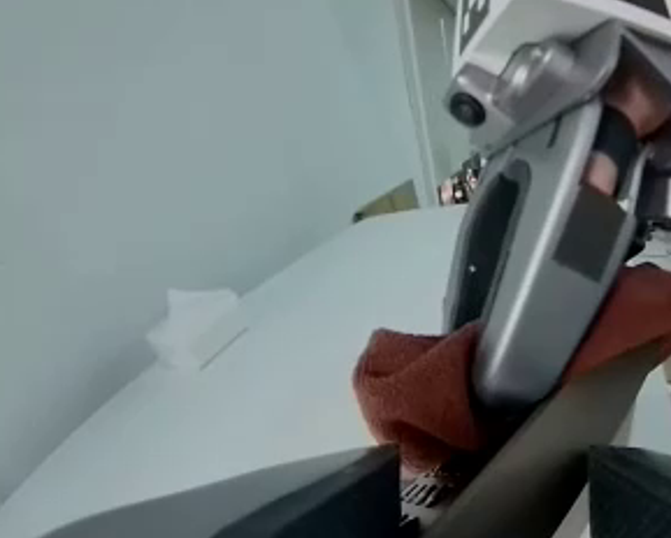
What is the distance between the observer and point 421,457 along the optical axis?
0.102 meters

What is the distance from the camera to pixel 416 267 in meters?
0.501

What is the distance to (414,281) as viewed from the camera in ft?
1.518

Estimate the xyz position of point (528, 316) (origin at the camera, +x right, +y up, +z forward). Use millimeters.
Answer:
(53, -14, 87)

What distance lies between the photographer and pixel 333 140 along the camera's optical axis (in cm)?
107.8

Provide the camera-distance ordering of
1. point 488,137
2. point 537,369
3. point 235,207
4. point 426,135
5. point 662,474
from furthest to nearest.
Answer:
point 426,135, point 235,207, point 488,137, point 537,369, point 662,474

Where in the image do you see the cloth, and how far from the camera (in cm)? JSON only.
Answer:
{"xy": [419, 393], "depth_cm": 9.3}

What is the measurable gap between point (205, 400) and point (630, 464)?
1.257 ft

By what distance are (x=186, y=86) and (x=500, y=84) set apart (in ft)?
2.243

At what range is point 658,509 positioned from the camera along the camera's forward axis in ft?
0.148

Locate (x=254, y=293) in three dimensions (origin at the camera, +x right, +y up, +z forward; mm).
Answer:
(-134, -39, 615)

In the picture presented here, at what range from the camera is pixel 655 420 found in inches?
5.65

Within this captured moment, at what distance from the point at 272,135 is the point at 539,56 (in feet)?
2.711

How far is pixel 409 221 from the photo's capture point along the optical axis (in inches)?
29.30

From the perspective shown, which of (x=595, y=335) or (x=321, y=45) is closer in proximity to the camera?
(x=595, y=335)

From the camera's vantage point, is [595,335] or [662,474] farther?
[595,335]

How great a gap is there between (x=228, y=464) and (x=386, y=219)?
2.088 feet

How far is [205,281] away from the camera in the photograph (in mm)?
685
